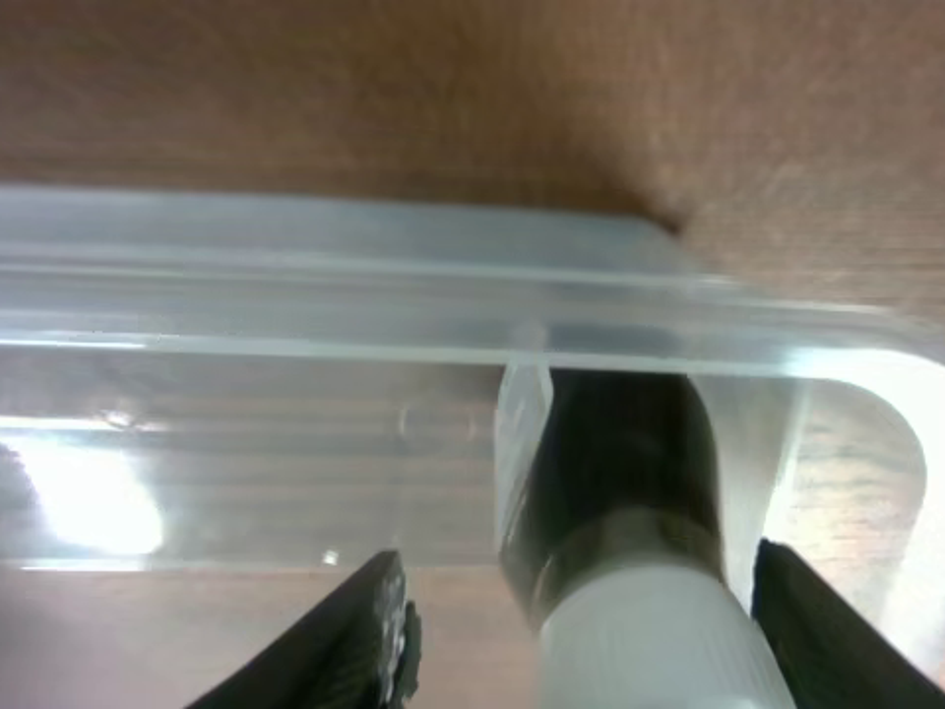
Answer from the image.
Operator: Looking at this frame, how far are the fingertips from the container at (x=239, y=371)?
A) 9.5 in
B) 4.6 in
Robot: B) 4.6 in
